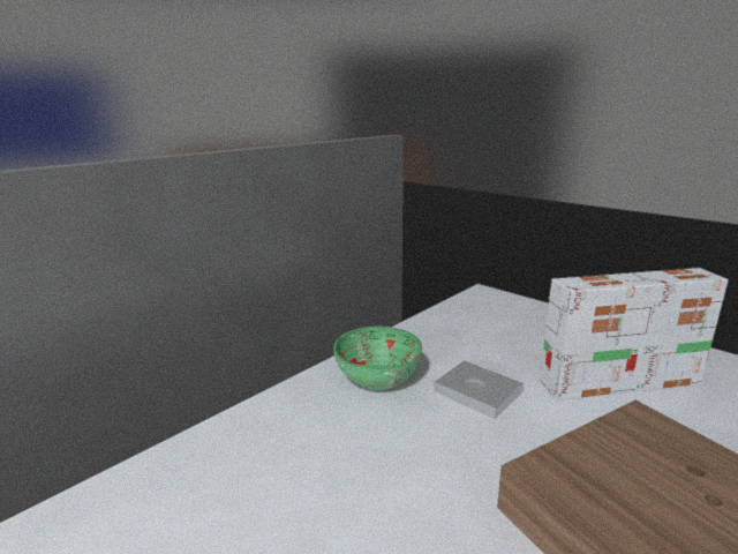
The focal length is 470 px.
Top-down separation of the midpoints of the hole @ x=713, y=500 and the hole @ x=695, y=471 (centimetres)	2.2 cm
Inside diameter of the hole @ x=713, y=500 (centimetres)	0.8 cm
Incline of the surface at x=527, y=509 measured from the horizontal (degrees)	90°
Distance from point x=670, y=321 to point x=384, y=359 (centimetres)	25.3 cm
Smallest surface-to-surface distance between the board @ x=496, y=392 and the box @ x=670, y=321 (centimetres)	2.3 cm
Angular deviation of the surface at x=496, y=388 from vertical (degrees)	90°
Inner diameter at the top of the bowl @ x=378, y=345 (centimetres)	7.8 cm
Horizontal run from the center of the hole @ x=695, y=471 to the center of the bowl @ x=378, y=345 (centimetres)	24.7 cm
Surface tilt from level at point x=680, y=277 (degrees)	2°
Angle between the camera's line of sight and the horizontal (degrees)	20°
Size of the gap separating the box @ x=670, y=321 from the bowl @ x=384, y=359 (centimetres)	10.8 cm
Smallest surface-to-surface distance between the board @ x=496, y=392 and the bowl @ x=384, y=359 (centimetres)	2.0 cm
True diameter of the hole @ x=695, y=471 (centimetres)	0.9 cm
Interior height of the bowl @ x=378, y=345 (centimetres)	3.2 cm
